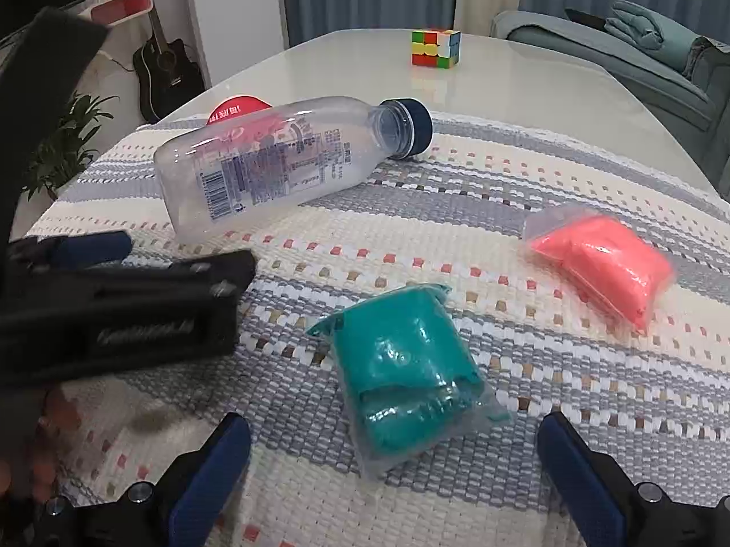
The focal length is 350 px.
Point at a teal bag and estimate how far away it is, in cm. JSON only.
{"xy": [410, 380], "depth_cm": 9.6}
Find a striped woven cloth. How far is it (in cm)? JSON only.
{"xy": [501, 471], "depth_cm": 10.4}
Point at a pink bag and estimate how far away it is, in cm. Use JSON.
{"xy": [604, 260], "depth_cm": 12.7}
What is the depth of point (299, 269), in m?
0.156
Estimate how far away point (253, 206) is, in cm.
15.7
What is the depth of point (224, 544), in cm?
8.8
